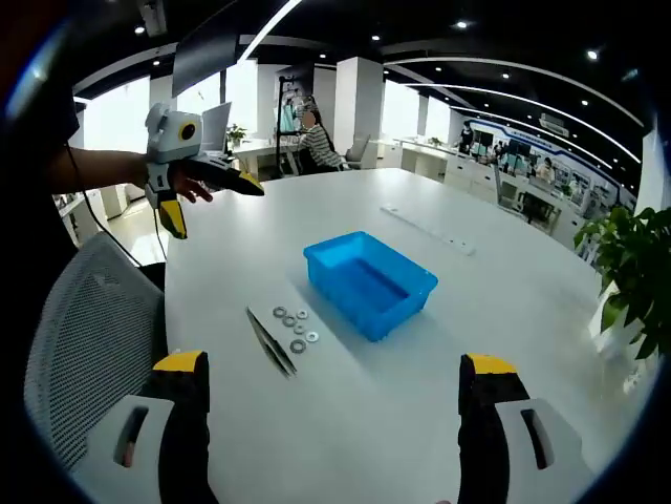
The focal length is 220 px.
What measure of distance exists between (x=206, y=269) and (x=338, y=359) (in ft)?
0.938

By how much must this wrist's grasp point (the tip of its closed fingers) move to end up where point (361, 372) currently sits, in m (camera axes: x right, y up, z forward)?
(0.023, -0.066, 0.096)

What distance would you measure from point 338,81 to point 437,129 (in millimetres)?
3078

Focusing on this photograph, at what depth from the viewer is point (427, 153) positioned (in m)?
2.810

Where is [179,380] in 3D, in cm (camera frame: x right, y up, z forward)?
(-6.5, -5.1, 6.4)

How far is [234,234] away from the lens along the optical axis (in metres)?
0.464

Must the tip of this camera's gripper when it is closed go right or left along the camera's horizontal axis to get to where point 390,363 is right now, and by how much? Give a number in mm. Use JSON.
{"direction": "right", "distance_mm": 58}

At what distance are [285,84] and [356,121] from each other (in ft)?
8.283

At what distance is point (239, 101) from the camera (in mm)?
2920

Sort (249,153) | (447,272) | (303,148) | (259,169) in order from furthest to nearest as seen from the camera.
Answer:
(259,169)
(303,148)
(249,153)
(447,272)

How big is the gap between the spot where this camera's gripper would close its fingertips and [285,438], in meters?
0.122

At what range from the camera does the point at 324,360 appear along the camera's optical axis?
233 mm

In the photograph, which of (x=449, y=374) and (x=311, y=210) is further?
(x=311, y=210)

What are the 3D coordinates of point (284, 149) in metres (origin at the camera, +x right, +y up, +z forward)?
(-0.542, 1.119, 2.078)

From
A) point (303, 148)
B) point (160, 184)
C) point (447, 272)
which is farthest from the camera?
point (303, 148)

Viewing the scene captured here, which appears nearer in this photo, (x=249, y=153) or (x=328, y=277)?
(x=328, y=277)

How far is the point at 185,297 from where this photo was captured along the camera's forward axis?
291 mm

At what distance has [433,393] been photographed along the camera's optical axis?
194 mm

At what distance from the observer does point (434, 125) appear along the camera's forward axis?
4.778 metres

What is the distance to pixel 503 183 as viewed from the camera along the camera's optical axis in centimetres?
215.8

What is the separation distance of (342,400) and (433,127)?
21.014 ft

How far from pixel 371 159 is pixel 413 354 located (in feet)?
14.493

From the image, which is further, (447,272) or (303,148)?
(303,148)

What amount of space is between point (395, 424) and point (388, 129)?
17.183 ft

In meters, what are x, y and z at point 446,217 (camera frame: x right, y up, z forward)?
(0.335, 0.120, 0.614)

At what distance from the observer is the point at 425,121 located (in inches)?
183.44

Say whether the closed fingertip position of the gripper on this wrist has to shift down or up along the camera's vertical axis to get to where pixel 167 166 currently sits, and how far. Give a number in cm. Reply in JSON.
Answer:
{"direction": "up", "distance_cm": 16.8}
